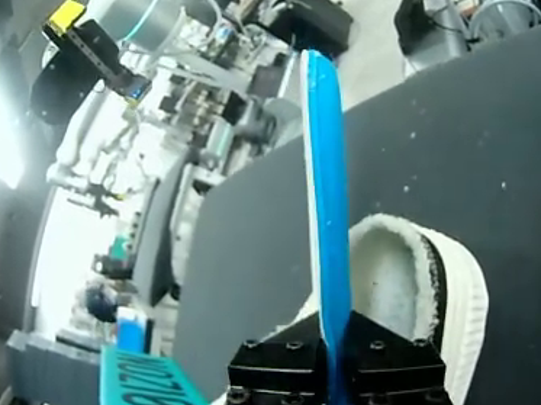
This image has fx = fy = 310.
the insole at column 325, row 212 distance from the spot at column 255, row 144: 236.3 cm
the insole at column 325, row 212 depth estimate: 9.1 cm
the spot at column 286, row 362 observed depth: 7.3 cm
the spot at column 441, row 151 vs the spot at column 370, row 32 closest: the spot at column 441, row 151
the spot at column 255, row 144-the spot at column 370, row 129 closer to camera: the spot at column 370, row 129
the spot at column 441, row 151 to the spot at column 483, row 372 straight line: 14.1 cm
depth reading for the spot at column 483, row 372: 10.8 cm
